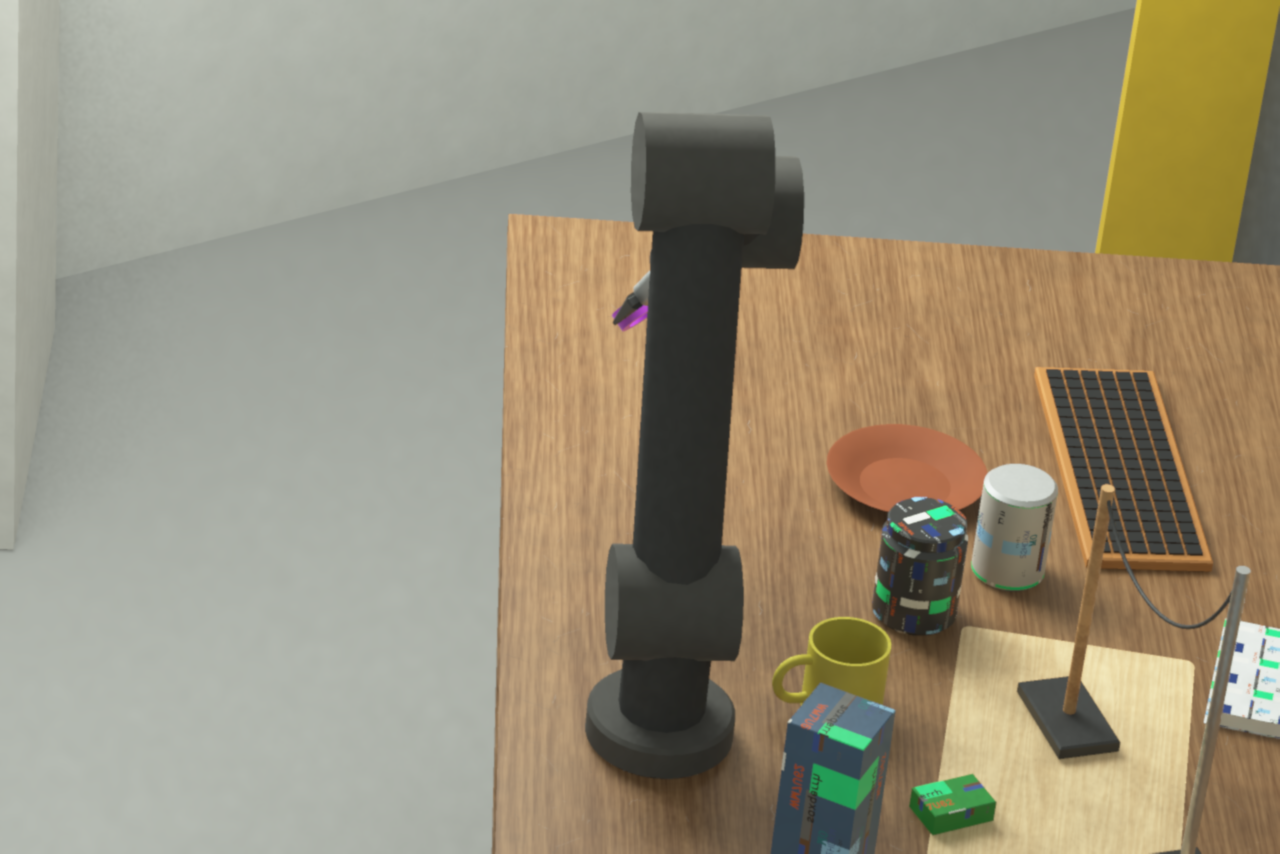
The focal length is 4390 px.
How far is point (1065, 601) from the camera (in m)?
4.39
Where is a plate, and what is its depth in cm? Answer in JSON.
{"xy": [905, 466], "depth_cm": 456.5}
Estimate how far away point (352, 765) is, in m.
5.57
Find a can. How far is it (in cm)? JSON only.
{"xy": [1014, 527], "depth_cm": 435.1}
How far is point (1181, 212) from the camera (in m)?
5.98
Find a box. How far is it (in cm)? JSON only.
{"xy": [952, 804], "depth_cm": 406.2}
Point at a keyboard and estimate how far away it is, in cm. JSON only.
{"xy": [1127, 456], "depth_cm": 459.3}
